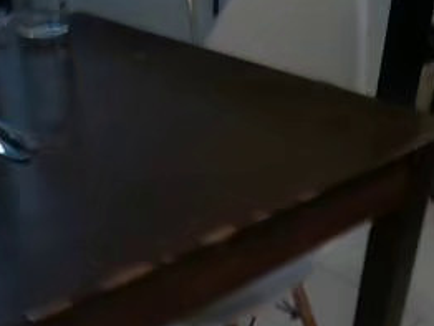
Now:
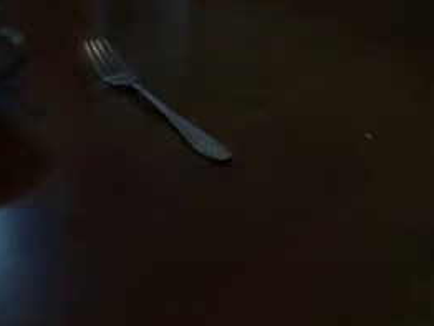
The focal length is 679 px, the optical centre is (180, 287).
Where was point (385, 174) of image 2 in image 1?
[119, 177]
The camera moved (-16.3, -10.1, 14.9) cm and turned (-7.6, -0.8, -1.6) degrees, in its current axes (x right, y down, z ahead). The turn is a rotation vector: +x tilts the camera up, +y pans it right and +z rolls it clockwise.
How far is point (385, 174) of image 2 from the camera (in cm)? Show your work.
Same point in image 1: (119, 177)
Lens distortion: small
Without the rotation = (119, 177) rotated by (7.6, 0.8, 1.6) degrees = (131, 81)
Shift in x = 131 − 385 = -254 px
Pixels from centre = 131 − 180 = -49 px
Depth = (focal length × move right − pixels from centre × move ahead) ÷ shift = (679 × (-16.3) − (-49) × 14.9) ÷ (-254) = (-11067.7 − (-730.1)) ÷ (-254) = -10337.6 ÷ (-254) = 40.7 cm
